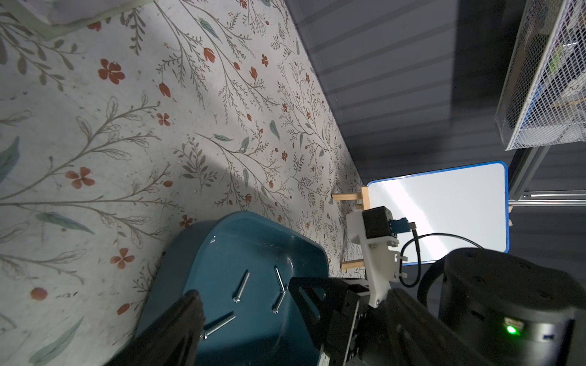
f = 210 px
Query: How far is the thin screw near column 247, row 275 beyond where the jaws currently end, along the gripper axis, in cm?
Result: 11.6 centimeters
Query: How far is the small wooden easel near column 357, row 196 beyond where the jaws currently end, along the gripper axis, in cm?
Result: 36.0 centimeters
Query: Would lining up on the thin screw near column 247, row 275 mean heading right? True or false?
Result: False
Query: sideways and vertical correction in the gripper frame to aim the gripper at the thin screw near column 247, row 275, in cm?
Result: Left: 5.5 centimeters; down: 12.2 centimeters
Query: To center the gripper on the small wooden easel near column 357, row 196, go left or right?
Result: Right
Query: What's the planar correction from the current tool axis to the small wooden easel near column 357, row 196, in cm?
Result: Right: 15.6 centimeters; down: 15.9 centimeters
